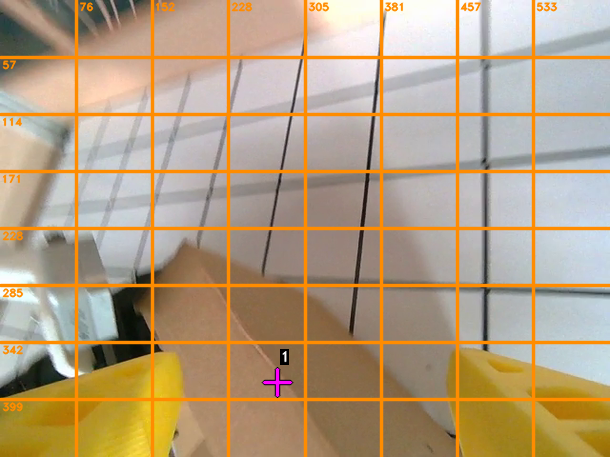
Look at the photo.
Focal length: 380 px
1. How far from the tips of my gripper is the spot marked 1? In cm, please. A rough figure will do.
7 cm.
